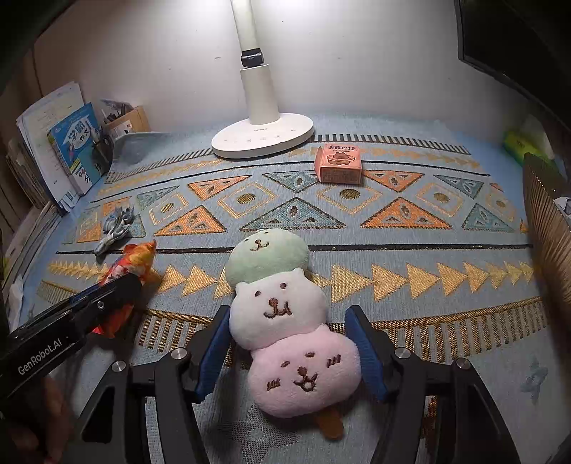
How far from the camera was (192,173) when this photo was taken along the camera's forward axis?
0.857ft

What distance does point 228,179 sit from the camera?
0.23 m

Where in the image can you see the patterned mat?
(410,296)

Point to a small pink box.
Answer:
(339, 164)

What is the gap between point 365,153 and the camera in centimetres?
23.7

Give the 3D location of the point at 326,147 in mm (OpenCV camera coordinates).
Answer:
(41, -113, 214)

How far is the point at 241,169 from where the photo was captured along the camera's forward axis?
0.24 metres

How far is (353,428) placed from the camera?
8.1 cm

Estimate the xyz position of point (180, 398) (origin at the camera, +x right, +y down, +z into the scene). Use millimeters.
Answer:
(-34, 45, 52)

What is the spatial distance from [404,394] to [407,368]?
0.01 m

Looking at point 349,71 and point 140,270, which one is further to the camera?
point 349,71

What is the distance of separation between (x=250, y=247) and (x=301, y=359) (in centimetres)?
6.8

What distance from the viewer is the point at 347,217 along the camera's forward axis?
17.1cm

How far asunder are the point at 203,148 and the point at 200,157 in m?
0.04

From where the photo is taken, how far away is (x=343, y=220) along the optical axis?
0.17 meters

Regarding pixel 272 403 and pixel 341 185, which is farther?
pixel 341 185

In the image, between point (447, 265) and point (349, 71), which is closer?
point (447, 265)

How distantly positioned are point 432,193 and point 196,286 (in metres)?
0.23

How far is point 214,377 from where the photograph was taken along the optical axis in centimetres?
7.8

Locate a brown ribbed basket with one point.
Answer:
[550,228]
